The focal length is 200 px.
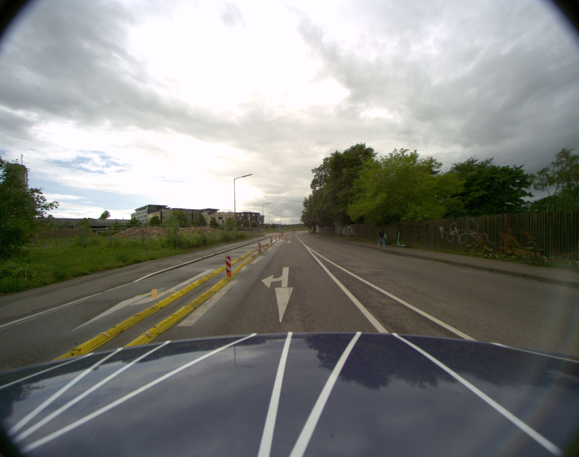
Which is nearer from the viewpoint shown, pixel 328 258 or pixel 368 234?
pixel 328 258

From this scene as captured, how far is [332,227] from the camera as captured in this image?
39642 mm

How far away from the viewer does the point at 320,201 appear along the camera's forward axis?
32434mm

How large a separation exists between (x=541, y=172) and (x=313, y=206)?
60318 millimetres

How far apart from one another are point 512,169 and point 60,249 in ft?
256

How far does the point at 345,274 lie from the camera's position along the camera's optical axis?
745 cm

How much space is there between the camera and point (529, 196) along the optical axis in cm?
4552

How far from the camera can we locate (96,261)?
9187 millimetres

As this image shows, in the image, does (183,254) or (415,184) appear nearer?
(183,254)

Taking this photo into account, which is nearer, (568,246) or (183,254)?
(568,246)

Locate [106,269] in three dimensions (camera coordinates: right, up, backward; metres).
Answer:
(-7.41, -1.57, -8.20)

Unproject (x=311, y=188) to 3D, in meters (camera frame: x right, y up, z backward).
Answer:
(4.08, 8.27, -39.77)

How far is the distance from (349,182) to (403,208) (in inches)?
407

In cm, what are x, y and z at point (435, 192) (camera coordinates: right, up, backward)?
(1036, 273, -1454)

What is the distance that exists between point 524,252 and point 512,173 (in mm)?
57050

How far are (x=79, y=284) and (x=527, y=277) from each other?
14533mm

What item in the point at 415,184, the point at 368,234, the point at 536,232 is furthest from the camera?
the point at 368,234

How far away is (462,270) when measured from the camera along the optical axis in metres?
8.51

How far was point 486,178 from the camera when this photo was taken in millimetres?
47644

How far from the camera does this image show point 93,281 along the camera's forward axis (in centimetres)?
693

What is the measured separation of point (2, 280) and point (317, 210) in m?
31.9

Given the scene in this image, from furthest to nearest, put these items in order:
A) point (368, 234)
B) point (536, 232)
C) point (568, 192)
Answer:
point (568, 192)
point (368, 234)
point (536, 232)

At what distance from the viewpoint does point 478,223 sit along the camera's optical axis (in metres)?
10.4
